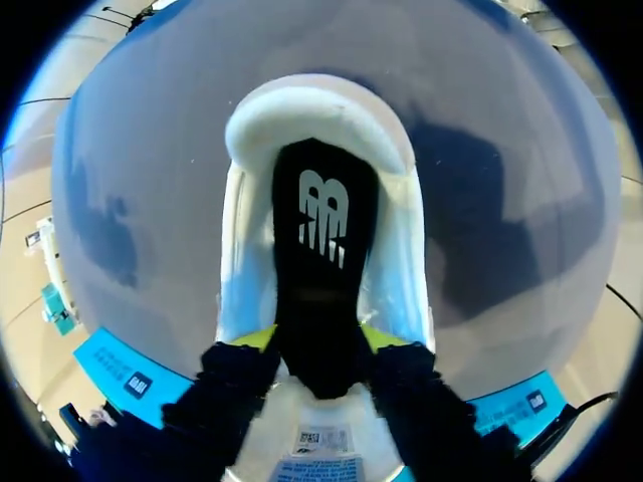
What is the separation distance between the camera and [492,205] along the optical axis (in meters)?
0.142

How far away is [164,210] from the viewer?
17.8cm

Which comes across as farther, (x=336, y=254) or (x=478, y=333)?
(x=478, y=333)

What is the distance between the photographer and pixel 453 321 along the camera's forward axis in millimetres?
180

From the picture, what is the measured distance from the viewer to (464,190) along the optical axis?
143mm

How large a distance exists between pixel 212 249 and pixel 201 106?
13.8 cm

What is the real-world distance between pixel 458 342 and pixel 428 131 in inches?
8.76

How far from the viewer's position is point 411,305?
82 millimetres

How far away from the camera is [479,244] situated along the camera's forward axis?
0.154m

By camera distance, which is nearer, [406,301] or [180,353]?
[406,301]

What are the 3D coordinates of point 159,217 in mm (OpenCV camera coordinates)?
(-173, -31, 181)

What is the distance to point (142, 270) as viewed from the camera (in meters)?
0.208

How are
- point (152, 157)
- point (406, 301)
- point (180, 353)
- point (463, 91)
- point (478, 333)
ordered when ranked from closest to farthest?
point (406, 301) < point (463, 91) < point (152, 157) < point (478, 333) < point (180, 353)

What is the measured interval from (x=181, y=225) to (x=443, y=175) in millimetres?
243

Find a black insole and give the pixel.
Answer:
(324,222)

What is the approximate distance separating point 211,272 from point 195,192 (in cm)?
8.0

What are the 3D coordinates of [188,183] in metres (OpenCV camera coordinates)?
(-0.123, -0.059, 0.166)

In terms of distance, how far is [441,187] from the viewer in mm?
145
